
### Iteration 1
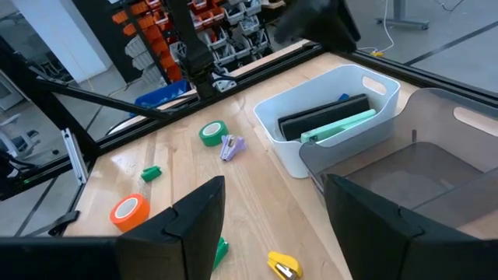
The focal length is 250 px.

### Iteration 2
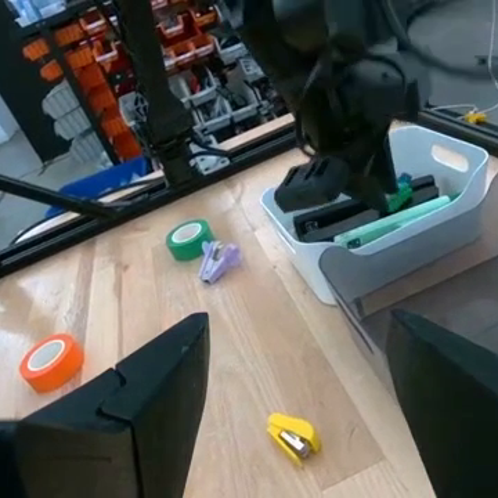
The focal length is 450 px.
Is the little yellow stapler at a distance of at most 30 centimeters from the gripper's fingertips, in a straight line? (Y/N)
Y
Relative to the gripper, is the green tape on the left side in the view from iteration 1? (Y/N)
Y
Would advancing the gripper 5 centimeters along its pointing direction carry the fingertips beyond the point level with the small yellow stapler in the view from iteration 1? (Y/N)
N
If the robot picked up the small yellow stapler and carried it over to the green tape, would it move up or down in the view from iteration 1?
Up
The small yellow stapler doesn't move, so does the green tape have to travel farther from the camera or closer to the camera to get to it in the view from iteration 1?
Closer
